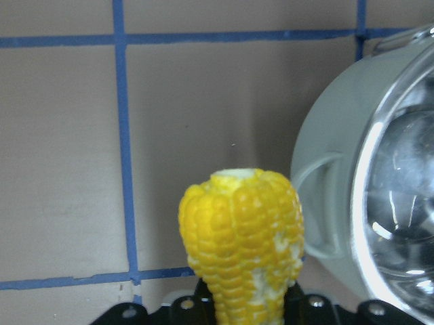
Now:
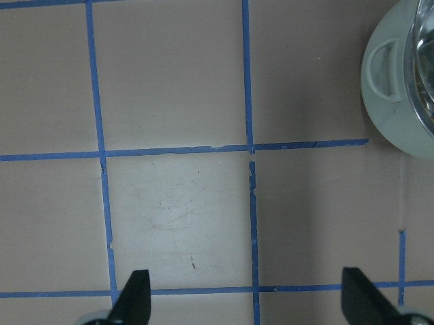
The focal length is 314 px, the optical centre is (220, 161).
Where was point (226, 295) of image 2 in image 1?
out of view
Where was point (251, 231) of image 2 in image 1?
out of view
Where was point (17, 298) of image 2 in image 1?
out of view
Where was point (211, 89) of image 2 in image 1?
[69, 198]
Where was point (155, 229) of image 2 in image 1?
out of view
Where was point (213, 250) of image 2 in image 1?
out of view
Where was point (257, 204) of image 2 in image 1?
out of view
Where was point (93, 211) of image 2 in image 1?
out of view
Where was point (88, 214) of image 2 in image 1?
out of view
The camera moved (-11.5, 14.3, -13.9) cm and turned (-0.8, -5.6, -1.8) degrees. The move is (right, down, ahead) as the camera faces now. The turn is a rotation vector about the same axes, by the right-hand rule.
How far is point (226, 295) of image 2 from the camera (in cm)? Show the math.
In image 1: out of view, so can't triangulate
Estimated depth ~ 52.9 cm
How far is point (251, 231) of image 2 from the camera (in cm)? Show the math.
In image 1: out of view, so can't triangulate
Estimated depth ~ 51.4 cm
